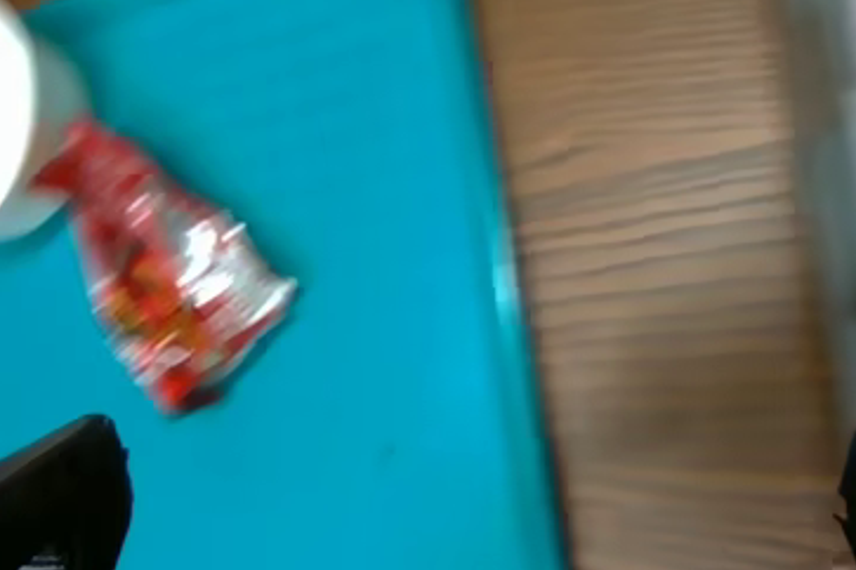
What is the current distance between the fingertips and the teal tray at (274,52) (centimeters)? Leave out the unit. 28.1
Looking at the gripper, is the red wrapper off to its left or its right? left
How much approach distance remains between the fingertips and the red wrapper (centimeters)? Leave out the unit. 19.3
